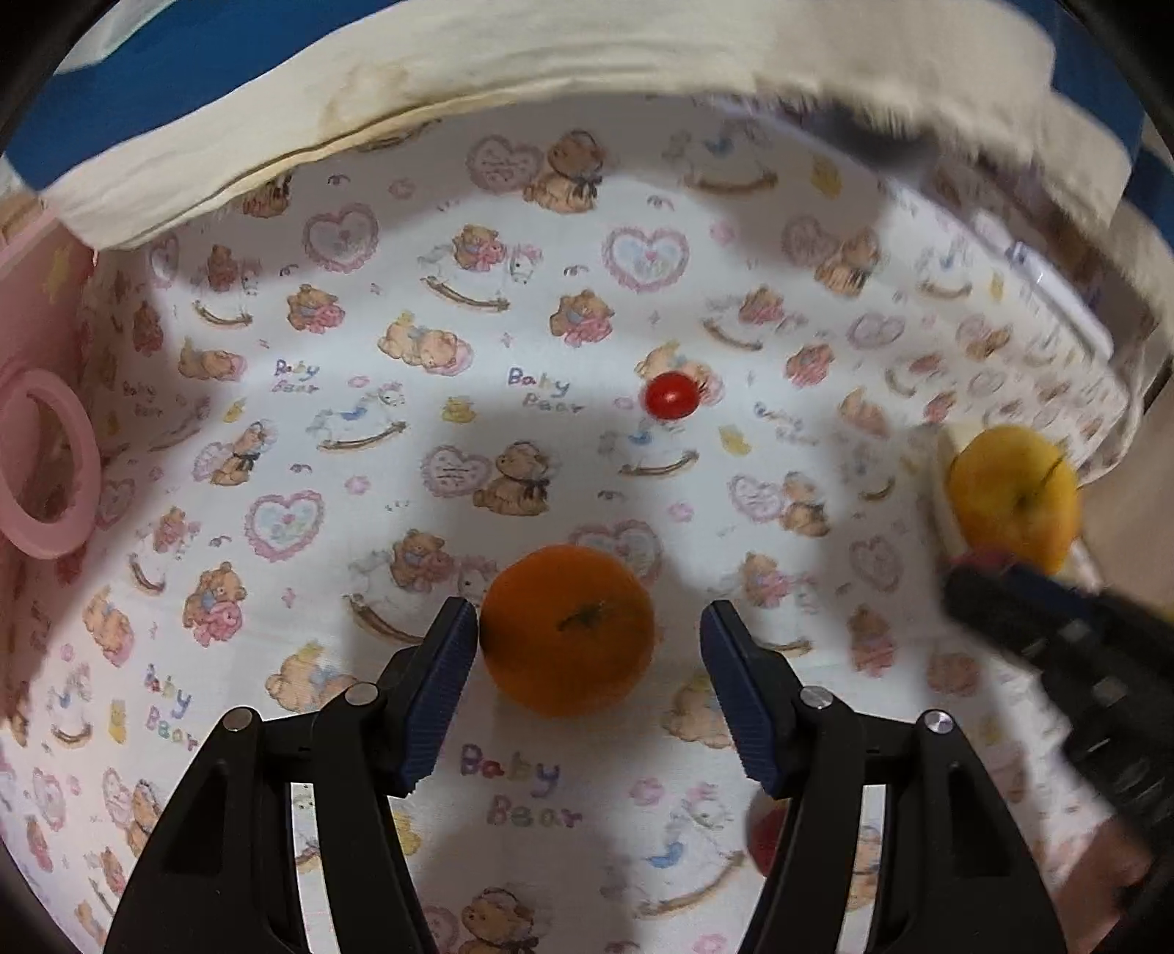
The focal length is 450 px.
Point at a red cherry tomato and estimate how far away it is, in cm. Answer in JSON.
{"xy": [670, 396], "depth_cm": 20.3}
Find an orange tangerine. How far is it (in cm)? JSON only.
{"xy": [569, 630], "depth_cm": 9.8}
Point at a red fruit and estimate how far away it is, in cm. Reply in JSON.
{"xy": [763, 837], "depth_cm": 10.8}
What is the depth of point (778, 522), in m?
0.19
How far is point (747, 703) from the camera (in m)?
0.08
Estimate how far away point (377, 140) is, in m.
0.12
